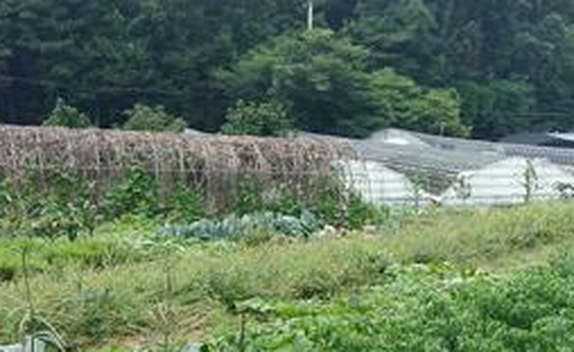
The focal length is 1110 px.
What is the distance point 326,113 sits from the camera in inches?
1619

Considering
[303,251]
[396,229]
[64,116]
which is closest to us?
[303,251]

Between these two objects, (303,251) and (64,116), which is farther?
(64,116)

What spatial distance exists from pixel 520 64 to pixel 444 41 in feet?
17.1

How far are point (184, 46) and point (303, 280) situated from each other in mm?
32762

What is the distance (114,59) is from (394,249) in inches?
1113

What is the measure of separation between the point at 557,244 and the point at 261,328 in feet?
34.2

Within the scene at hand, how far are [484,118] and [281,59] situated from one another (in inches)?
519

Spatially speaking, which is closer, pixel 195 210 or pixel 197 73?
pixel 195 210

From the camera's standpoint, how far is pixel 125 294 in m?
9.25

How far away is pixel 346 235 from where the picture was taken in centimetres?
1682

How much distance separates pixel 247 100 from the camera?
135 ft

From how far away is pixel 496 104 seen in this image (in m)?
50.9

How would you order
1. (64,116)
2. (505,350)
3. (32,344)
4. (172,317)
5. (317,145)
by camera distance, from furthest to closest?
(64,116)
(317,145)
(172,317)
(505,350)
(32,344)

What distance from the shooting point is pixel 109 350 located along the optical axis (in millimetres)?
7183

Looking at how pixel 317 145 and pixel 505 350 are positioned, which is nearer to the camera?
pixel 505 350

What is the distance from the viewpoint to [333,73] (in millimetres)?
40183

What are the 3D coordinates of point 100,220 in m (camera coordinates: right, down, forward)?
(-2.98, 0.70, 17.59)

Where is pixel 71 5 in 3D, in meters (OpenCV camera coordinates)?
(-7.90, -6.22, 40.81)

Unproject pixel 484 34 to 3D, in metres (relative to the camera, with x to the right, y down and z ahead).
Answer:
(9.42, -6.70, 53.86)

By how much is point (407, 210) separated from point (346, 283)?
31.3ft

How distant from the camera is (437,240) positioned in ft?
48.7

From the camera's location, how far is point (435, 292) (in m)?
8.64
